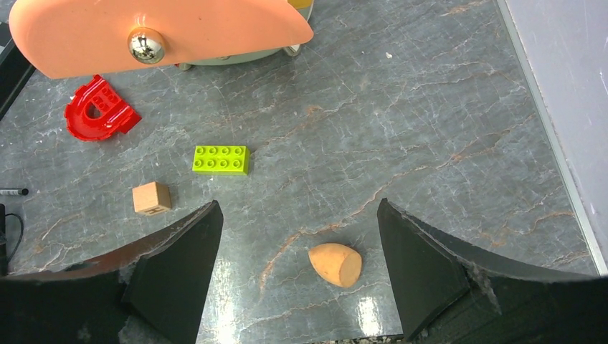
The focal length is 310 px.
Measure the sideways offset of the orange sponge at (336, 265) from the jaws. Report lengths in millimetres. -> 34 to the right
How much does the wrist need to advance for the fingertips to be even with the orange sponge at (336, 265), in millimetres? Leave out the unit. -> 38
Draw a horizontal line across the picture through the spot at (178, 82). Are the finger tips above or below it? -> below
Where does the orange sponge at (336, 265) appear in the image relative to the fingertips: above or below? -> below
